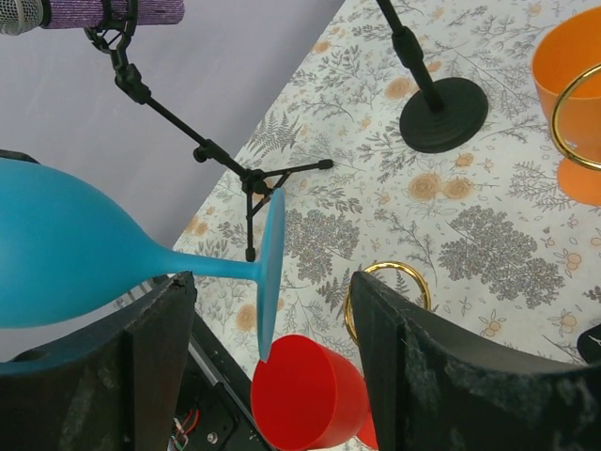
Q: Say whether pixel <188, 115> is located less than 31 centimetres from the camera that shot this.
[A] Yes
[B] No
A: [B] No
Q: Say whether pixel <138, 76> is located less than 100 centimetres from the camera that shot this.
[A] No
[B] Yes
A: [B] Yes
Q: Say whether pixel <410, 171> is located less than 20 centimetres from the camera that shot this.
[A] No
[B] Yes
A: [A] No
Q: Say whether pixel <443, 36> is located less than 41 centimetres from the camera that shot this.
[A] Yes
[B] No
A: [B] No
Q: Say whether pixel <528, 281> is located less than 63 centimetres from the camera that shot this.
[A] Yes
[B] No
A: [A] Yes
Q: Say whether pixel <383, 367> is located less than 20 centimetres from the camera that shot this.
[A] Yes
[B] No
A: [A] Yes
